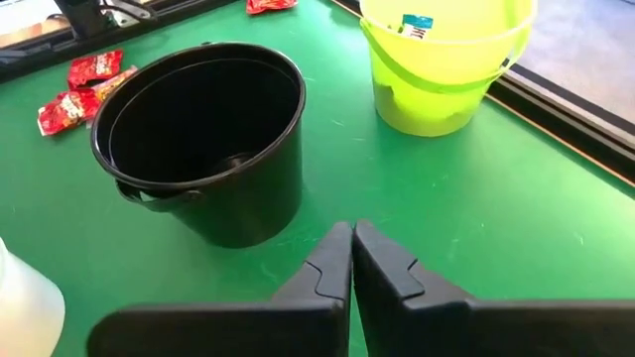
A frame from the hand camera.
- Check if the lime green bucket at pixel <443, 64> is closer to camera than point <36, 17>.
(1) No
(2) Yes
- (2)
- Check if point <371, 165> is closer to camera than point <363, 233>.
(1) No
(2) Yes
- (1)
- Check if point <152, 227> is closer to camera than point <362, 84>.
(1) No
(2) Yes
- (2)
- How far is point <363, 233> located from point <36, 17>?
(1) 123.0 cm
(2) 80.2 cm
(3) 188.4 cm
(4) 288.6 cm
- (2)
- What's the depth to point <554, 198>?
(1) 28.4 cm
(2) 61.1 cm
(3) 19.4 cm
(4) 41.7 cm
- (1)
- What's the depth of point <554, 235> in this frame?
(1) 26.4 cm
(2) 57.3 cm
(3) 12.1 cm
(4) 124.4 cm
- (1)
